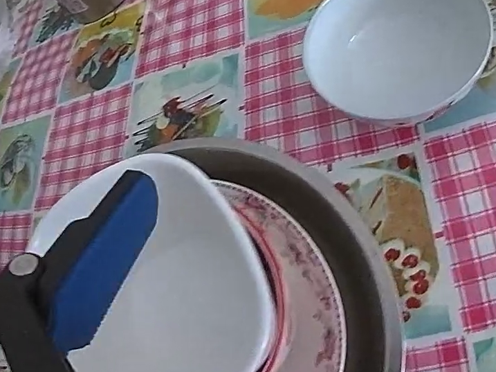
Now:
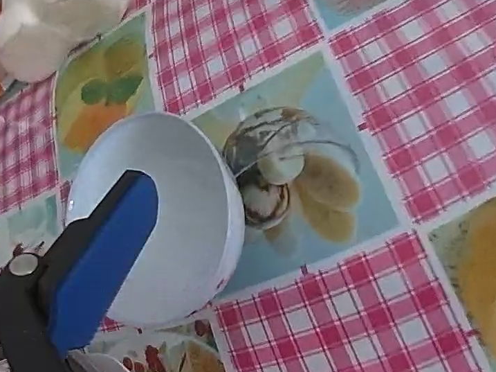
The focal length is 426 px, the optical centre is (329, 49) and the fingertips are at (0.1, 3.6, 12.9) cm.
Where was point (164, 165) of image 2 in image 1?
[415, 7]
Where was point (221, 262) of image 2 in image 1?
[463, 80]
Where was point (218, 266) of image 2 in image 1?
[459, 85]
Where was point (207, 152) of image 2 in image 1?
out of view
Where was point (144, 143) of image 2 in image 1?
out of view
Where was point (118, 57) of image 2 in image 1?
out of view
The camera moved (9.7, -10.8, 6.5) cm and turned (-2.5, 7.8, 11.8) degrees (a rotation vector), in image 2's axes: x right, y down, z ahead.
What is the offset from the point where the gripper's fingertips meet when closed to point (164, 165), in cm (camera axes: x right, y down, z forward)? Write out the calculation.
Same point in image 1: (415, 7)
Lens distortion: significant, but it mostly cancels in the depth
Corrected for the turn = (415, 7) rotated by (2.5, -7.8, -11.8) degrees = (345, -22)
Disparity in y = -22 - 165 = -187 px
Pixels from centre = -22 - 49 = -71 px
Depth = (focal length * move down - pixels from centre * move ahead) / disparity = (426 * (-10.8) - (-71) * 6.5) / (-187) = (-4600.8 - (-461.5)) / (-187) = -4139.3 / (-187) = 22.1 cm
Right of the camera ~ -9.3 cm
Down from the camera ~ 6.5 cm
From the fingertips = (right, down, depth) - fingertips = (-9.3, 6.5, 22.1) - (0.1, 3.6, 12.9) = (-9.4, 2.9, 9.2) cm
Would the fingertips close on that exact spot? no
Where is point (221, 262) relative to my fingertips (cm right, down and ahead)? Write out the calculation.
Same point in image 1: (463, 80)
Lens distortion: too large to triangulate
Estimated depth ~ 16.3 cm
Right of the camera ~ -4.7 cm
Down from the camera ~ 9.2 cm
From the fingertips = (right, down, depth) - fingertips = (-4.7, 9.2, 16.3) - (0.1, 3.6, 12.9) = (-4.8, 5.6, 3.4) cm
Would the fingertips close on that exact spot? no
